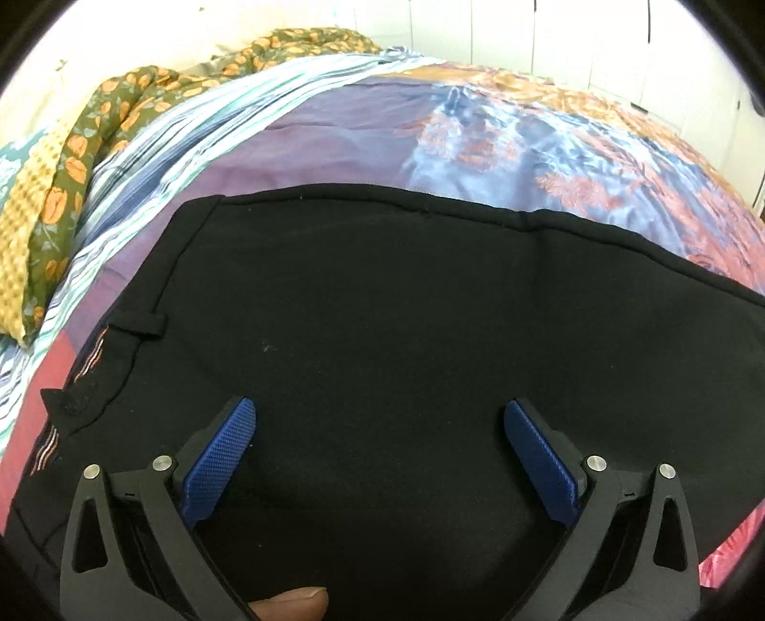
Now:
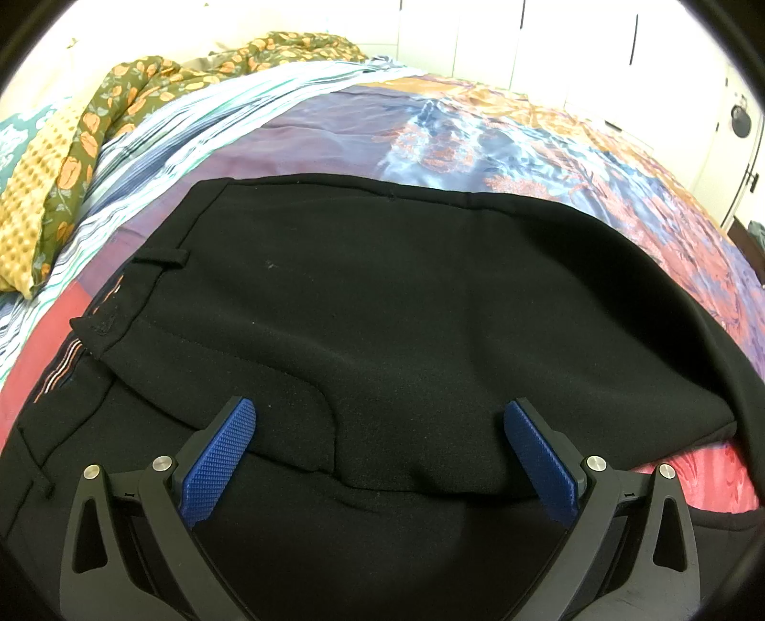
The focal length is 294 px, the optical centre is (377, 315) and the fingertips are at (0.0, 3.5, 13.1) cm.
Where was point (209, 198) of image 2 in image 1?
[193, 228]
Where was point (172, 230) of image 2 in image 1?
[150, 279]
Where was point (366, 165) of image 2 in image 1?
[388, 167]
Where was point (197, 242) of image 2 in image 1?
[175, 300]
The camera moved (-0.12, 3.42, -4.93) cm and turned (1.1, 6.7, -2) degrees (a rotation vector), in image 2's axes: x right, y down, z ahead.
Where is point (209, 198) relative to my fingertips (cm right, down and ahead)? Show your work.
Match in image 1: (193, 228)
Lens distortion: significant, but it mostly cancels in the depth
Corrected for the turn = (193, 228) rotated by (-1.1, -6.7, 2) degrees = (146, 219)
Shift in x = 146 - 209 = -63 px
Pixels from centre = 146 - 377 = -231 px
Depth = (focal length * move right - pixels from centre * move ahead) / shift = (294 * (-0.12) - (-231) * (-4.93)) / (-63) = (-35.28 - 1138.83) / (-63) = -1174.11 / (-63) = 18.6 cm
Right of the camera: about -12.8 cm
Down from the camera: about -9.0 cm
Offset = (right, down, depth) - fingertips = (-12.8, -9.0, 18.6) - (0.0, 3.5, 13.1) = (-12.8, -12.5, 5.5) cm
Would the fingertips close on that exact spot? no
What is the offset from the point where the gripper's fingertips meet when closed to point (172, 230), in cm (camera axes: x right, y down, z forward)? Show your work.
Match in image 1: (150, 279)
Lens distortion: significant, but it mostly cancels in the depth
Corrected for the turn = (150, 279) rotated by (-1.1, -6.7, 2) degrees = (92, 272)
Shift in x = 92 - 172 = -80 px
Pixels from centre = 92 - 377 = -285 px
Depth = (focal length * move right - pixels from centre * move ahead) / shift = (294 * (-0.12) - (-285) * (-4.93)) / (-80) = (-35.28 - 1405.05) / (-80) = -1440.33 / (-80) = 18.0 cm
Right of the camera: about -15.8 cm
Down from the camera: about -6.6 cm
Offset = (right, down, depth) - fingertips = (-15.8, -6.6, 18.0) - (0.0, 3.5, 13.1) = (-15.8, -10.1, 4.9) cm
Would the fingertips close on that exact spot? no
